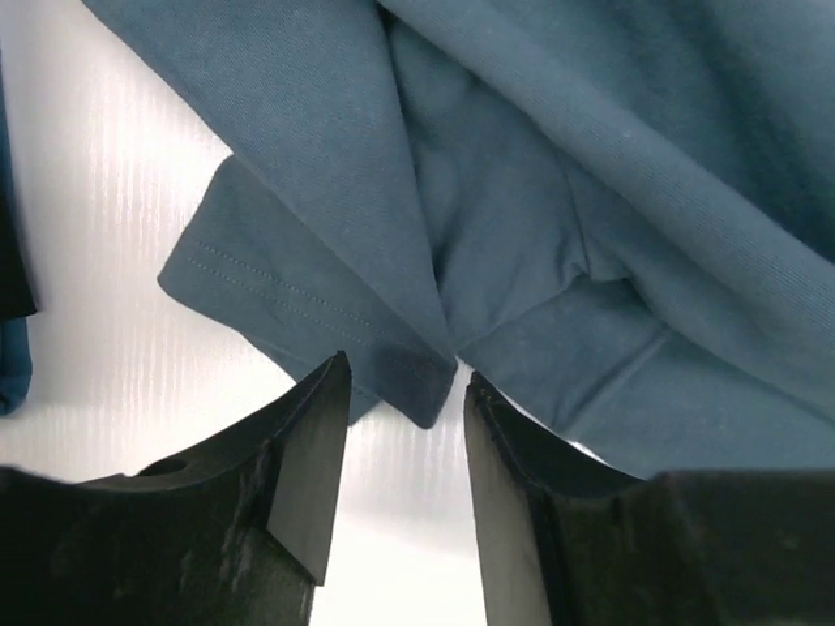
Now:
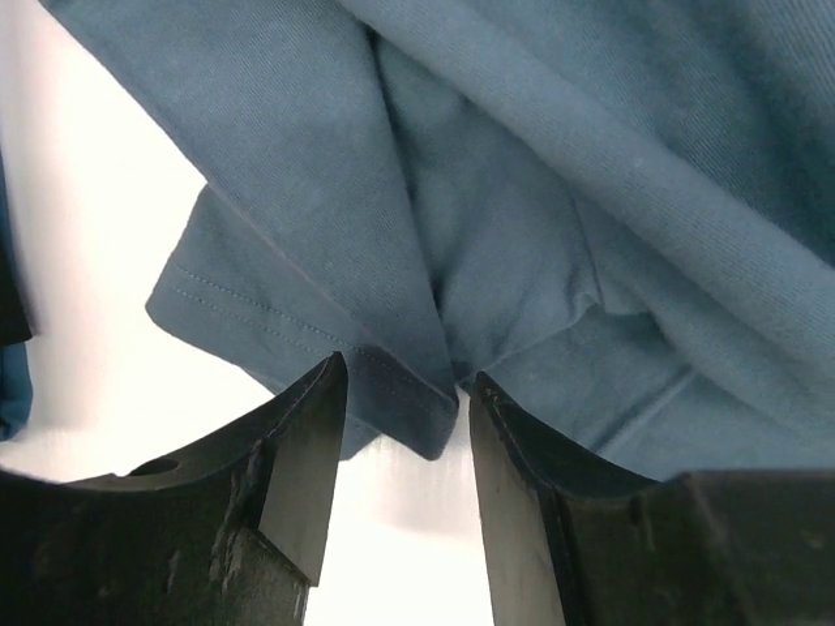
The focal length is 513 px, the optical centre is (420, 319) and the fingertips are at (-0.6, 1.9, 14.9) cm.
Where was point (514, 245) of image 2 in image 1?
[510, 218]
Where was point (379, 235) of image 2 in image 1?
[390, 205]
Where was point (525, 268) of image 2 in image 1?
[519, 239]
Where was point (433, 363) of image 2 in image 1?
[432, 332]
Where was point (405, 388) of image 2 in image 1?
[405, 357]
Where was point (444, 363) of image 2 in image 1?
[442, 332]
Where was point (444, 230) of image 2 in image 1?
[445, 206]
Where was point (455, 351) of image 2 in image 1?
[454, 320]
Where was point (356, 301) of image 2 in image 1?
[369, 270]
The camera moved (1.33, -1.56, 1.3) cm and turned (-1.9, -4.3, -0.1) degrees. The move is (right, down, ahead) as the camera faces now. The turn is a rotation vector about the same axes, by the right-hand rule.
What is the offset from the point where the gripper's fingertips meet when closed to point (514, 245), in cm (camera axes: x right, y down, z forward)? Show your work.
Match in image 1: (510, 218)
Lens distortion: small
Corrected for the turn = (510, 218) rotated by (1.9, 4.3, 0.1) degrees = (551, 199)
Parallax in y = 199 - 245 = -46 px
Pixels from centre = 199 - 319 = -120 px
Depth = (focal length * move down - pixels from centre * move ahead) / parallax = (513 * (-1.56) - (-120) * 1.3) / (-46) = (-800.28 - (-156)) / (-46) = -644.28 / (-46) = 14.0 cm
Right of the camera = (x - centre x) * depth / focal length = (514 - 420) * 14.0 / 513 = 2.6 cm
Down from the camera = (y - centre y) * depth / focal length = (245 - 319) * 14.0 / 513 = -2.0 cm
Offset = (right, down, depth) - fingertips = (2.6, -2.0, 14.0) - (-0.6, 1.9, 14.9) = (3.2, -3.9, -0.9) cm
Between the fingers? no
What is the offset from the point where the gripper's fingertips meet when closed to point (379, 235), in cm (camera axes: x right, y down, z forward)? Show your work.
Match in image 1: (390, 205)
Lens distortion: small
Corrected for the turn = (390, 205) rotated by (1.9, 4.3, 0.1) degrees = (429, 187)
Parallax in x = 429 - 379 = 50 px
Pixels from centre = 429 - 420 = 9 px
Depth = (focal length * move right - pixels from centre * move ahead) / parallax = (513 * 1.33 - 9 * 1.3) / 50 = (682.29 - 11.7) / 50 = 670.59 / 50 = 13.4 cm
Right of the camera = (x - centre x) * depth / focal length = (379 - 420) * 13.4 / 513 = -1.1 cm
Down from the camera = (y - centre y) * depth / focal length = (235 - 319) * 13.4 / 513 = -2.2 cm
Offset = (right, down, depth) - fingertips = (-1.1, -2.2, 13.4) - (-0.6, 1.9, 14.9) = (-0.5, -4.1, -1.5) cm
Between the fingers? no
